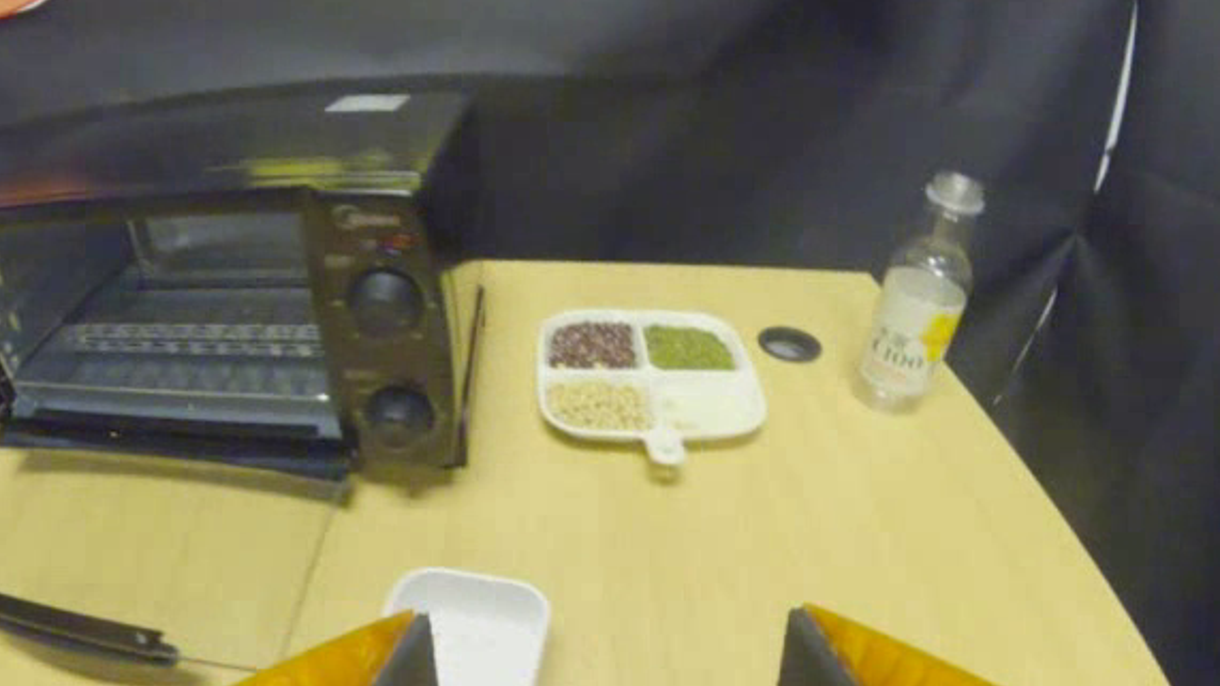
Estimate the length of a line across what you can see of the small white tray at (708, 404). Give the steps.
Physical size ≈ 15.4 cm
Opposite edges: (539, 384), (761, 392)
Apparent size = √((761 - 539)² + (392 - 384)²) = 222 px
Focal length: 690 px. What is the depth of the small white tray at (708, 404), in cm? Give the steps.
Distance from the camera = focal length × physical size / apparent size = 690 × 15.4 / 222 = 47.9 cm
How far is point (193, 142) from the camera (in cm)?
35.5
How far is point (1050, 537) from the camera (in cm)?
37.3
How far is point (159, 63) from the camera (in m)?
0.548
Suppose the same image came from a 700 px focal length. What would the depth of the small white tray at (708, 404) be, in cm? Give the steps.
Distance from the camera = focal length × physical size / apparent size = 700 × 15.4 / 222 = 48.6 cm
